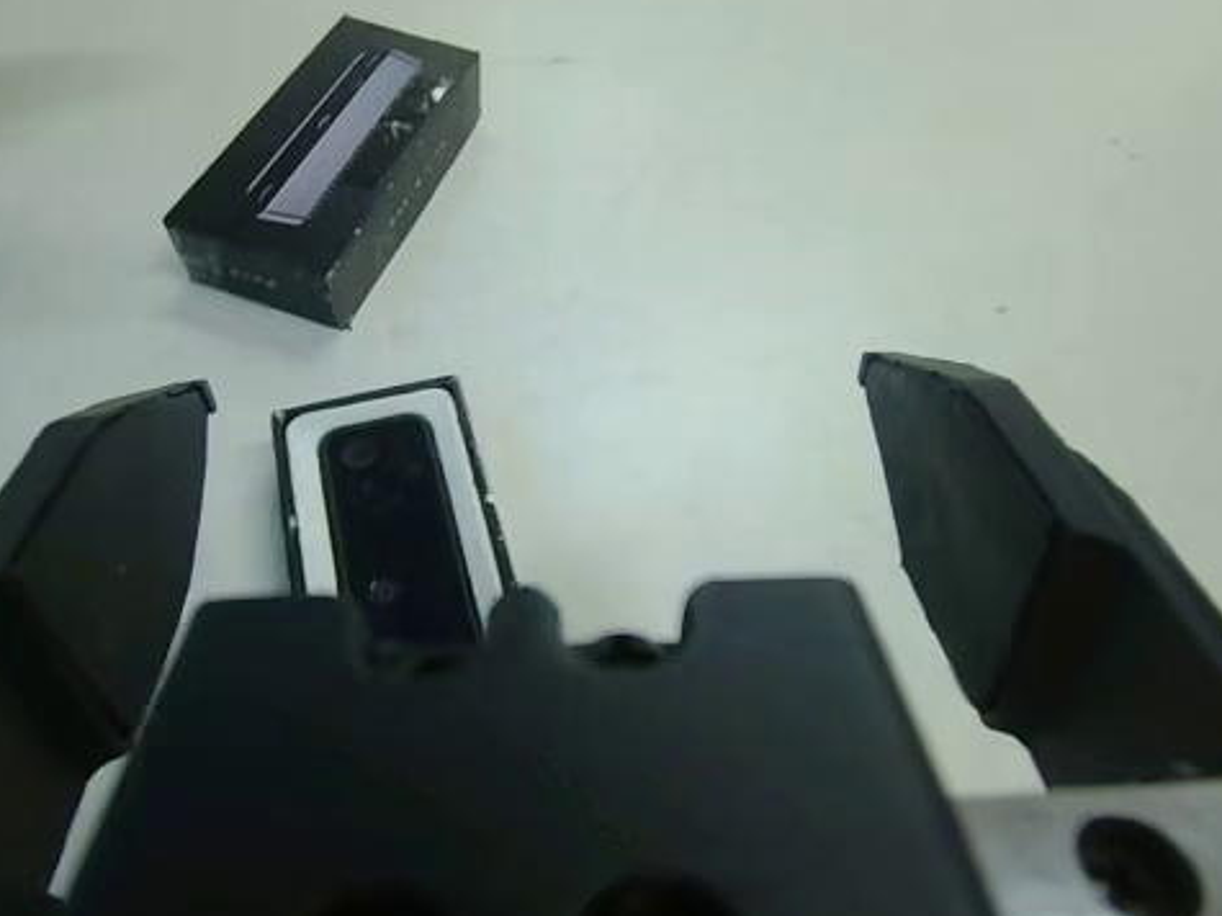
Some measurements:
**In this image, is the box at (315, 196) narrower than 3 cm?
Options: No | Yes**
No

